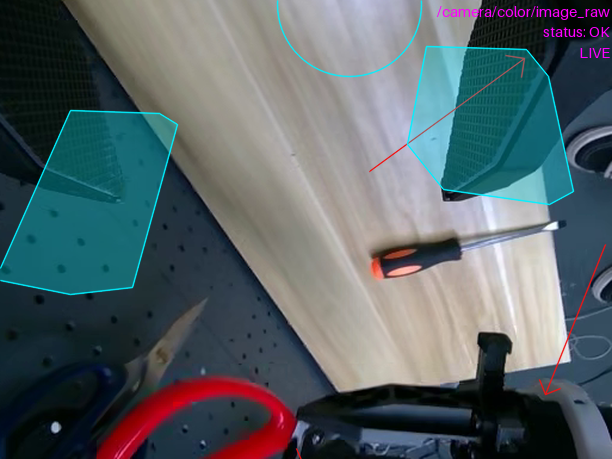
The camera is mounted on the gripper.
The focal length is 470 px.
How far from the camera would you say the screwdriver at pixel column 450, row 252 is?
~43.2cm
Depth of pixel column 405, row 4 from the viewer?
~31.0cm
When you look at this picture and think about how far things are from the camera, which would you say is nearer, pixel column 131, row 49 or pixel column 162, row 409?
pixel column 162, row 409
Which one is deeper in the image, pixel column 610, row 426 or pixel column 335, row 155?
pixel column 335, row 155
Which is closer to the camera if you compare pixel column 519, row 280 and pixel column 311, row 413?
pixel column 311, row 413
